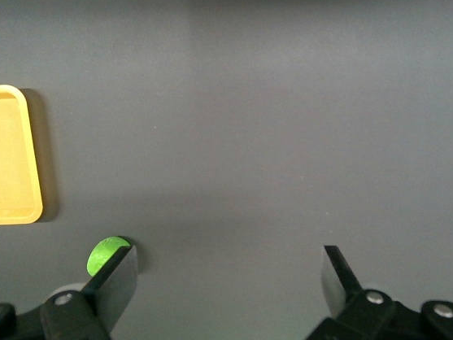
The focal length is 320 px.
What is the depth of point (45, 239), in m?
0.635
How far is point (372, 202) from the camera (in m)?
0.599
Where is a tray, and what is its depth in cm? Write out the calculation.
Pixel: (6, 153)
Edges: (12, 86), (12, 224)
Apparent span = 224 - 86 = 138 px
Real span ≈ 26.7 cm
Distance from the camera = focal length · real span / apparent span = 320 · 26.7 / 138 = 61.9 cm
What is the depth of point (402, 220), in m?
0.601
